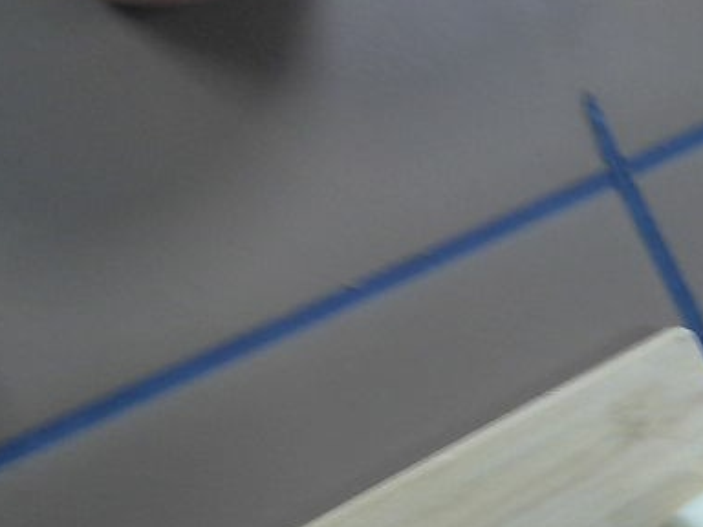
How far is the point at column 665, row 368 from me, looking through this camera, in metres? I'd say 0.35 m.
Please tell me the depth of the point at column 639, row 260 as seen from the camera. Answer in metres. Roughly 0.38 m from the viewpoint.
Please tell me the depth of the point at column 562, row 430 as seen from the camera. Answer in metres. The point at column 562, row 430 sits about 0.34 m away.
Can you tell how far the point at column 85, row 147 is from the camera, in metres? Close to 0.37 m.
